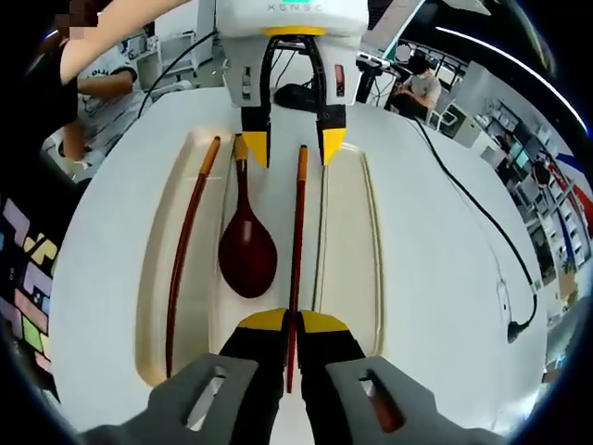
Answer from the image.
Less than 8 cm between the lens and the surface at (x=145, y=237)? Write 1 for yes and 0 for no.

0

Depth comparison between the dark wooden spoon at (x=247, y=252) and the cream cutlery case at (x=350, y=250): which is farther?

the cream cutlery case

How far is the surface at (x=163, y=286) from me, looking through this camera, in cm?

approximately 11.4 cm

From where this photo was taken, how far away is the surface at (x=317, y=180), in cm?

approximately 19.6 cm

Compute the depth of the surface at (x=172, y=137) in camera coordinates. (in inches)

approximately 8.1 in

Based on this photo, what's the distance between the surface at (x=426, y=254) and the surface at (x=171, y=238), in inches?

approximately 9.4 in

